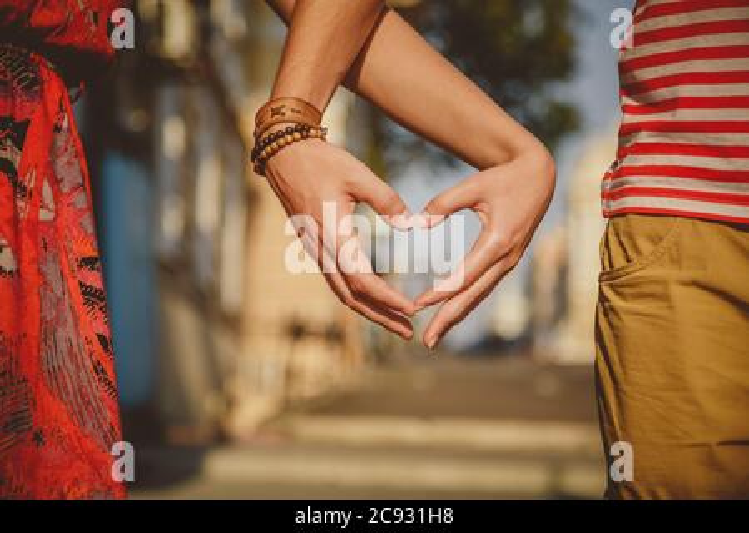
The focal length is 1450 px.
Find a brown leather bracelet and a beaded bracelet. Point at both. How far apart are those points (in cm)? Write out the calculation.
Brown leather bracelet: pixel (285, 114), depth: about 120.3 cm
Beaded bracelet: pixel (282, 142), depth: about 118.9 cm
Difference across the image: about 2.5 cm
Depth difference = 120.3 - 118.9 = 1.4 cm
Straight-line distance = sqrt(difference across the image^2 + depth difference^2) = sqrt(2.5^2 + 1.4^2) = 2.9 cm
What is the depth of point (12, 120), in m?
1.189
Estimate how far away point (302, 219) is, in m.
1.173
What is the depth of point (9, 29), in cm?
118.9
